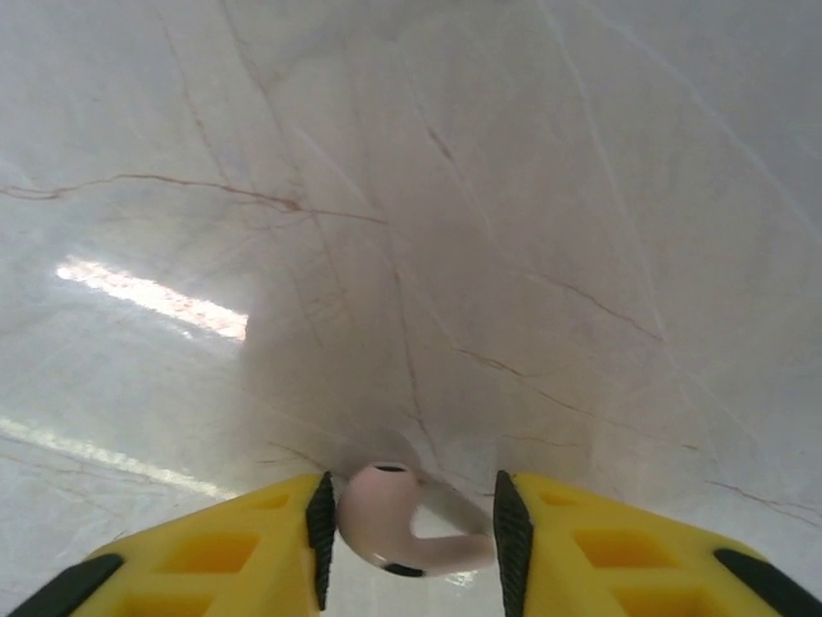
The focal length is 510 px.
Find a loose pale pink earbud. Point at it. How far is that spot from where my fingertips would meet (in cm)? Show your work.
Where the fingertips would meet: pixel (413, 500), depth: about 9.3 cm
Loose pale pink earbud: pixel (379, 514), depth: about 8.6 cm
Forward = object depth - fingertip depth = 8.6 - 9.3 = -0.7 cm
Right of the fingertips: about -0.6 cm
Down from the fingertips: about 0.0 cm
Distance = sqrt(forward^2 + right^2 + down^2) = sqrt((-0.7)^2 + (-0.6)^2 + 0.0^2) = 0.9 cm
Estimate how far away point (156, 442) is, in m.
0.093
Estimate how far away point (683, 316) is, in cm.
8.0
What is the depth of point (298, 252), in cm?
7.8
